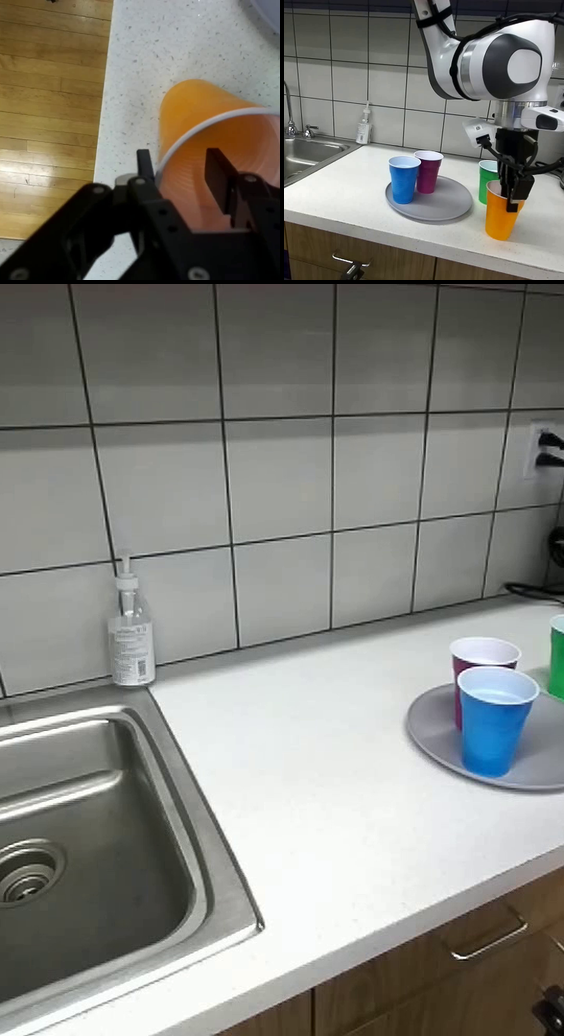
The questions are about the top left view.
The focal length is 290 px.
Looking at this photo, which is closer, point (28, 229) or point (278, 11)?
point (278, 11)

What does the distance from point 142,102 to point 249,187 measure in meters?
0.14

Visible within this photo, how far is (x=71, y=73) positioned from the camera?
1.07 meters

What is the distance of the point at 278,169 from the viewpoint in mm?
179

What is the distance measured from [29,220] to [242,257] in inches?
57.28

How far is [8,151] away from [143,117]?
1.11m

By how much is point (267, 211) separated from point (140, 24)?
0.17m

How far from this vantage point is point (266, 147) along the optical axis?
0.19 m

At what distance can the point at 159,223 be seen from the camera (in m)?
0.09

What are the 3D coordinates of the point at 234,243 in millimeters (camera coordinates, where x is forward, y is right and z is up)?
(94, 30, -34)

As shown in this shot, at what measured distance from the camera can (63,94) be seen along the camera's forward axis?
3.642 ft

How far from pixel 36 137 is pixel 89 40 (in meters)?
0.46

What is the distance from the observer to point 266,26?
22.6 centimetres

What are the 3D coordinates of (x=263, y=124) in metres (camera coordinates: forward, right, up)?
(0.189, 0.080, 0.010)

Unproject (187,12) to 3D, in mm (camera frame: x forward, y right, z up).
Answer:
(220, 36, 98)

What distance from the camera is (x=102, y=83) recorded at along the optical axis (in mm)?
1102

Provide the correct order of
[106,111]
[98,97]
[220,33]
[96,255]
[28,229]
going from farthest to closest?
[28,229] → [98,97] → [106,111] → [220,33] → [96,255]

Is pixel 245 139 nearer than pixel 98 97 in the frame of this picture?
Yes

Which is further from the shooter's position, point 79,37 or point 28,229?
point 28,229

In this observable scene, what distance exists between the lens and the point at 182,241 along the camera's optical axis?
0.276ft

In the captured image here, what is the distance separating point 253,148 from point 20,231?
145.6 cm

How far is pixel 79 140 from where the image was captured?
1201mm

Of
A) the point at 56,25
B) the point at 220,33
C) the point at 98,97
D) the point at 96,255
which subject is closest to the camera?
the point at 96,255
